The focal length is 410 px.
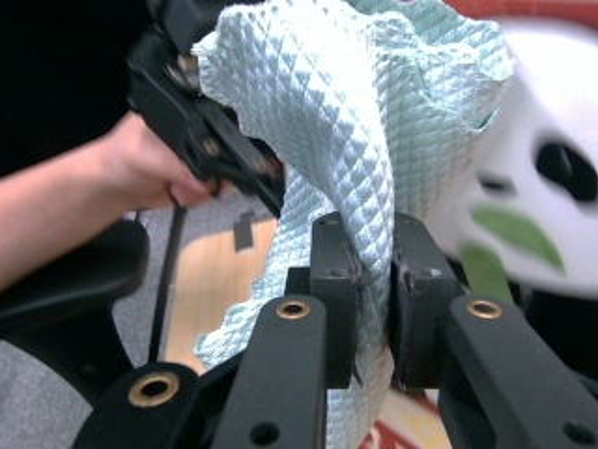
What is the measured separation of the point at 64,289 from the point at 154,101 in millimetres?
204

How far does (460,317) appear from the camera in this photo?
0.217ft

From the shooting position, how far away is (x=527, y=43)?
79mm

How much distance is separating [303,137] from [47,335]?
0.366 m

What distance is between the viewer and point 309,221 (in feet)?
0.366

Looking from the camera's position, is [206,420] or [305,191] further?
[305,191]

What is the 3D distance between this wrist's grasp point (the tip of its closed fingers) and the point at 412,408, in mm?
84

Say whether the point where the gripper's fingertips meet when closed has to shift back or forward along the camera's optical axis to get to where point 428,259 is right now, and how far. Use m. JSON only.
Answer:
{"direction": "back", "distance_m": 0.034}

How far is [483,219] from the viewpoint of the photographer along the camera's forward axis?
0.102m

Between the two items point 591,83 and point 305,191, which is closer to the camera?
point 591,83

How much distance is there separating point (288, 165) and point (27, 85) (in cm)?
123.1

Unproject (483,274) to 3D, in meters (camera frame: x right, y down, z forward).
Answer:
(0.051, 0.014, 0.109)

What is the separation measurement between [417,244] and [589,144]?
0.134ft

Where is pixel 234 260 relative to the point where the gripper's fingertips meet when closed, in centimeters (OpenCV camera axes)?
(-8.5, 3.2, 32.8)

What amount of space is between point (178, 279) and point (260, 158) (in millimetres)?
294

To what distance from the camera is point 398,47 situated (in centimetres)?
7.7

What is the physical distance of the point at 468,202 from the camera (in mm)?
102

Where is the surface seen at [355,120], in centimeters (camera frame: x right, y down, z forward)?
(1.1, -2.0, 7.6)

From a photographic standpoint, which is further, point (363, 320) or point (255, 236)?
point (255, 236)

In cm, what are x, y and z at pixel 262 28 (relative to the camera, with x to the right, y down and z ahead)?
(-0.7, -3.7, 7.7)

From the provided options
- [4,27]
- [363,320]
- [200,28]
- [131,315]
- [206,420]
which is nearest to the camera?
[206,420]

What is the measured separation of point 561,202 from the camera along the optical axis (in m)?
0.087

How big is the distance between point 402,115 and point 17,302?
1.154 feet

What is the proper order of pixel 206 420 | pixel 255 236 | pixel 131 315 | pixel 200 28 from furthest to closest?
1. pixel 131 315
2. pixel 255 236
3. pixel 200 28
4. pixel 206 420

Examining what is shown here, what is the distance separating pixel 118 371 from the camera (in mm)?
424

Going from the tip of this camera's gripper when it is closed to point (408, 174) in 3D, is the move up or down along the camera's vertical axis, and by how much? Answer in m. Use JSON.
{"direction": "up", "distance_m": 0.017}

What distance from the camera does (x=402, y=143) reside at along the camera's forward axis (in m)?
0.085
